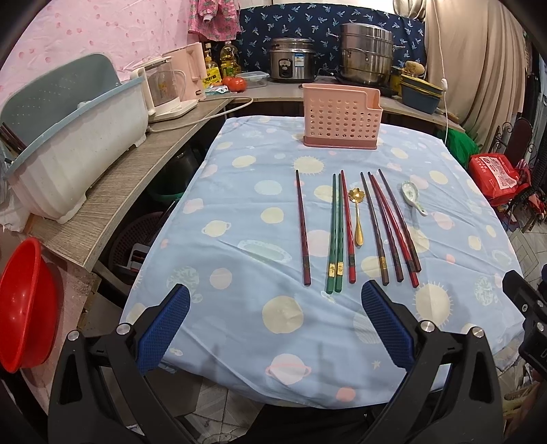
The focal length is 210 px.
[request] Would the spot at pixel 163,340 be farther from the viewpoint than the spot at pixel 250,232? Reply YES or NO.
[reply] NO.
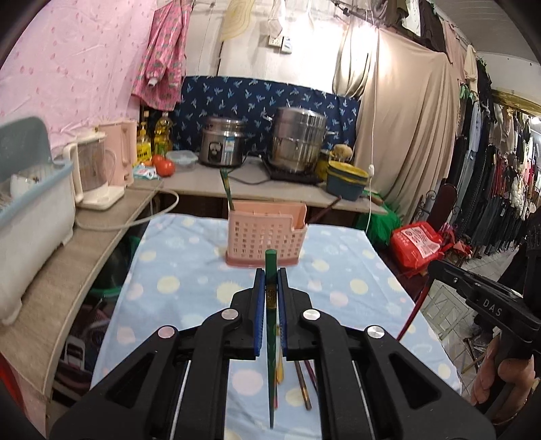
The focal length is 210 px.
[request] Would the spot at pixel 246,270 be farther from the viewpoint than the spot at pixel 256,98? Reply YES or NO.
[reply] NO.
